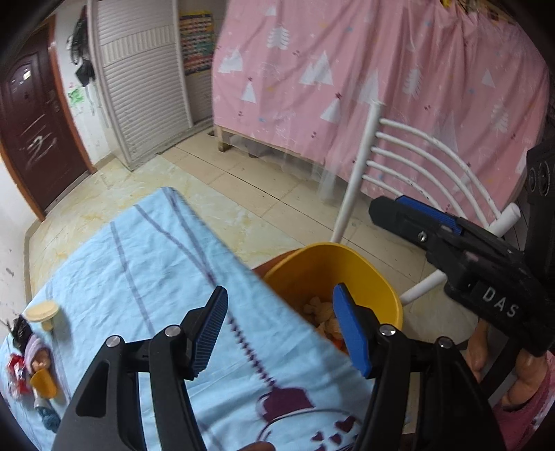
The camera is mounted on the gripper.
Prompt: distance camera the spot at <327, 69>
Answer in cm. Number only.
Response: 84.8

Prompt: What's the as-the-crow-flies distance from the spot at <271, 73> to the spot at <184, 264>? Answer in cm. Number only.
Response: 127.4

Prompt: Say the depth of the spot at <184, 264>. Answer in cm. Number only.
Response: 21.3

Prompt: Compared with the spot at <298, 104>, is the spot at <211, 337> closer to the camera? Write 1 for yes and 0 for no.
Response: 1

